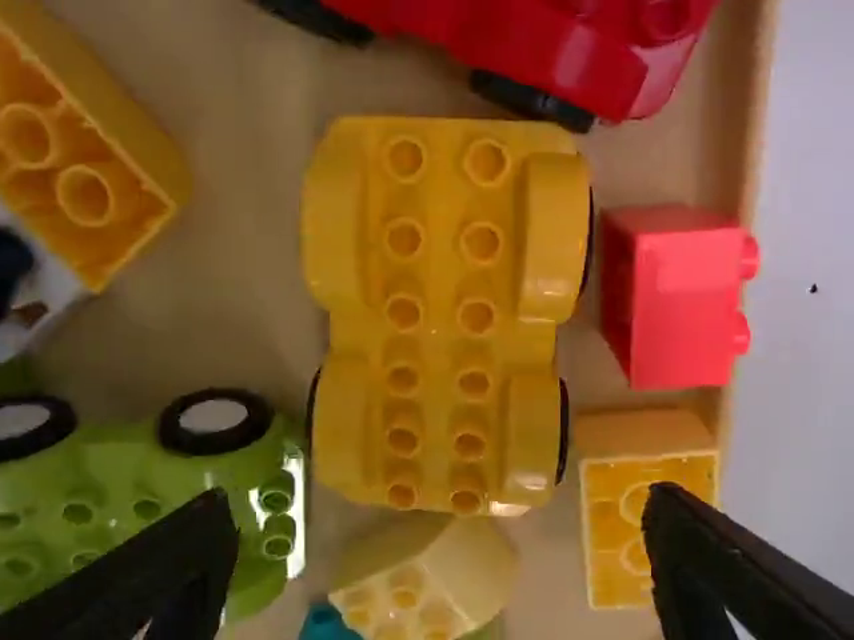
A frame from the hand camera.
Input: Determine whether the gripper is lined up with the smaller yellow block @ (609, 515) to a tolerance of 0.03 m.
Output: no
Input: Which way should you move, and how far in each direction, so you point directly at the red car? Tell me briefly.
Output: 0.025 m right and 0.077 m up.
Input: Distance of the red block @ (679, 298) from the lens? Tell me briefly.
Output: 0.098 m from the camera.
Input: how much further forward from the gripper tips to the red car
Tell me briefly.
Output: 0.029 m.
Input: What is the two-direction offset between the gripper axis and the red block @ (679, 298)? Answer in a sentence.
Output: Move 0.045 m right and 0.034 m up to align with the red block @ (679, 298).
